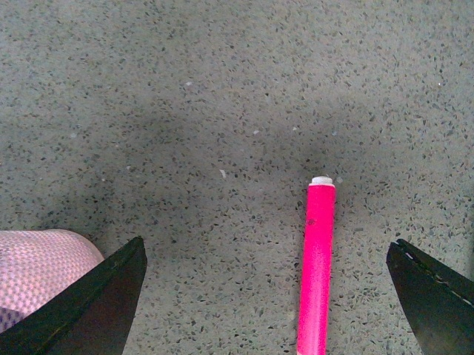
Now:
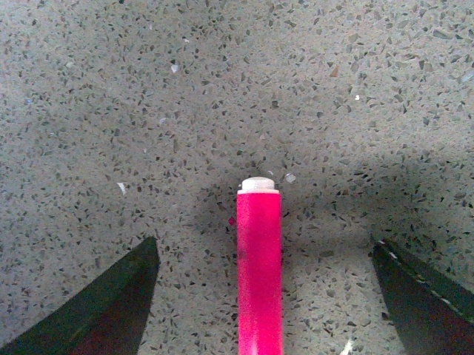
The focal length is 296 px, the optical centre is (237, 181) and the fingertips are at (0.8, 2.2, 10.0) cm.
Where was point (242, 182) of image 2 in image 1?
[312, 178]
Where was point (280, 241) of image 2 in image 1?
[333, 218]
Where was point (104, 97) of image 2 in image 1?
[214, 110]
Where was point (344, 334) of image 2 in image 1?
[365, 279]
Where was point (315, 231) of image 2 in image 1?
[352, 215]
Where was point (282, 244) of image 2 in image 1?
[333, 222]
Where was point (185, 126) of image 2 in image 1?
[272, 138]
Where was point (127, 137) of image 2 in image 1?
[229, 140]
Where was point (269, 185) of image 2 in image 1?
[329, 181]
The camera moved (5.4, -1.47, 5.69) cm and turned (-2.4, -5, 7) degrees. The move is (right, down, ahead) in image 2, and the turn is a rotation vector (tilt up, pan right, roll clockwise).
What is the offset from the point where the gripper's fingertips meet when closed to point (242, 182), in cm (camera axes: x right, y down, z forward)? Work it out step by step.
Match in image 1: (312, 178)
Lens distortion: small
With the camera's turn undone = (312, 178) rotated by (2.4, 5, -7) degrees = (339, 154)
Parallax in x = 339 - 242 = 97 px
Pixels from centre = 339 - 237 = 102 px
Depth = (focal length × move right - pixels from centre × move ahead) / parallax = (296 × 5.4 - 102 × 5.69) / 97 = (1598.4 - 580.38) / 97 = 1018.02 / 97 = 10.5 cm
Right of the camera = (x - centre x) × depth / focal length = (242 - 237) × 10.5 / 296 = 0.2 cm
Down from the camera = (y - centre y) × depth / focal length = (182 - 181) × 10.5 / 296 = 0.0 cm
Offset = (right, down, depth) - fingertips = (0.2, 0.0, 10.5) - (0.8, 2.2, 10.0) = (-0.6, -2.2, 0.5) cm
Would closing now pinch that exact spot? no
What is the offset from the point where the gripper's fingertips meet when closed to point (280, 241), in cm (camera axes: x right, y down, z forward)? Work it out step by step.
Match in image 1: (333, 218)
Lens distortion: small
With the camera's turn undone = (333, 218) rotated by (2.4, 5, -7) degrees = (365, 193)
Parallax in x = 365 - 280 = 85 px
Pixels from centre = 365 - 237 = 128 px
Depth = (focal length × move right - pixels from centre × move ahead) / parallax = (296 × 5.4 - 128 × 5.69) / 85 = (1598.4 - 728.32) / 85 = 870.08 / 85 = 10.2 cm
Right of the camera = (x - centre x) × depth / focal length = (280 - 237) × 10.2 / 296 = 1.5 cm
Down from the camera = (y - centre y) × depth / focal length = (241 - 181) × 10.2 / 296 = 2.1 cm
Offset = (right, down, depth) - fingertips = (1.5, 2.1, 10.2) - (0.8, 2.2, 10.0) = (0.7, -0.1, 0.2) cm
Would closing now pinch that exact spot? yes
